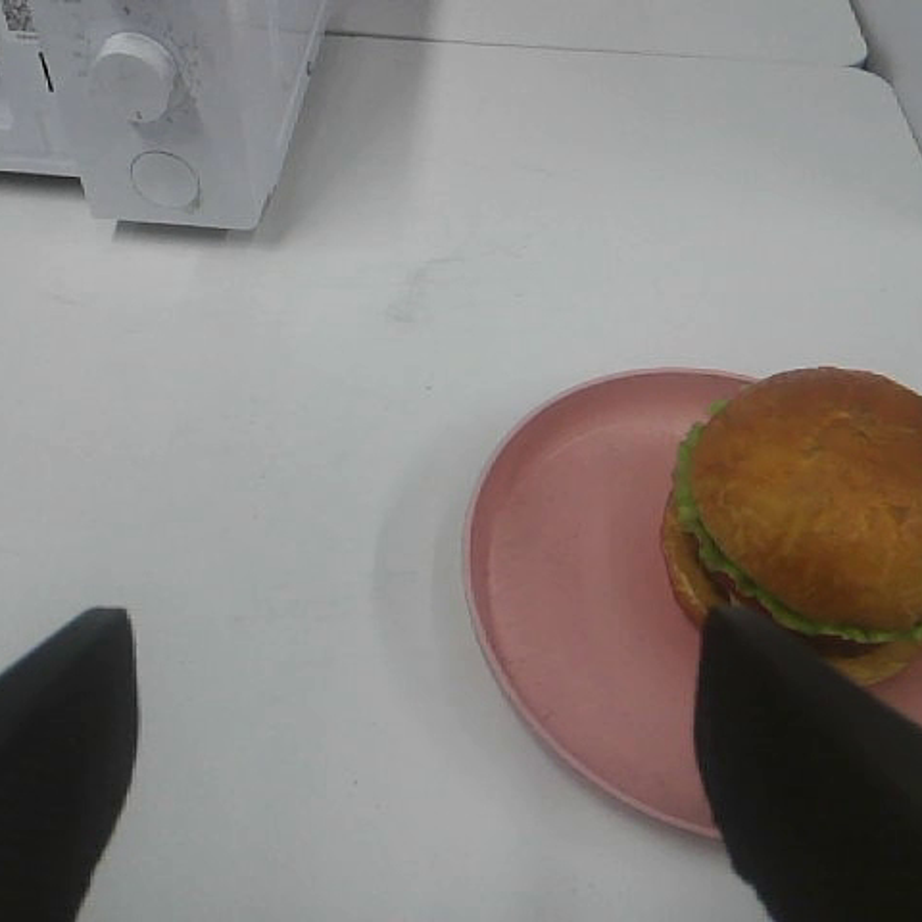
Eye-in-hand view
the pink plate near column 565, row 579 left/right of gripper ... Right.
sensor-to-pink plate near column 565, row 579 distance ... 39.1 cm.
